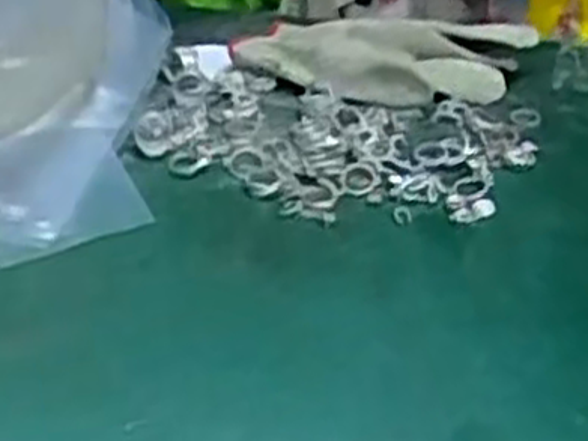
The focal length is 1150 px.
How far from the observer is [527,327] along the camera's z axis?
22.10 inches

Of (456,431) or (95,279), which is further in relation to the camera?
(95,279)

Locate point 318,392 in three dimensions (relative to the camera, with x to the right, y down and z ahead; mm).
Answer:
(11, 75, 511)

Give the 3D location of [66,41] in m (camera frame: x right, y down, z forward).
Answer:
(-0.137, -0.108, 0.703)

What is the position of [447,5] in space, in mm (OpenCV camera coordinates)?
(256, -359, 1903)

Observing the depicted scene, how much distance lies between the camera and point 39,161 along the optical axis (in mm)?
634

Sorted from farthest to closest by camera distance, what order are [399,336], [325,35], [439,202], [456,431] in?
[325,35] → [439,202] → [399,336] → [456,431]

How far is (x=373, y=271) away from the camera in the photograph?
0.595 m

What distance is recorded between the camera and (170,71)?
77.1 centimetres

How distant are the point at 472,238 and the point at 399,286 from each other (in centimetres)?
6.5

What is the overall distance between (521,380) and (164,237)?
0.206 meters

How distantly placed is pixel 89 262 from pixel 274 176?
0.420ft

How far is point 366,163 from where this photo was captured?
2.246ft

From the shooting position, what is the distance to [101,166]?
2.179ft

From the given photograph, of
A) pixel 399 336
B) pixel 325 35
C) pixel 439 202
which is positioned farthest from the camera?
pixel 325 35

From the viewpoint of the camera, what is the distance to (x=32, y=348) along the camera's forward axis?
1.756 ft

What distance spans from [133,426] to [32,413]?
0.142 feet

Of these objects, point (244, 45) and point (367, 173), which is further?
point (244, 45)

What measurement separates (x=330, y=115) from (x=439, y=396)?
26.3cm

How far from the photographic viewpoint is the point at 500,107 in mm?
756

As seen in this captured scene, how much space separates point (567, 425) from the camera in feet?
1.643

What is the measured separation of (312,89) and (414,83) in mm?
69
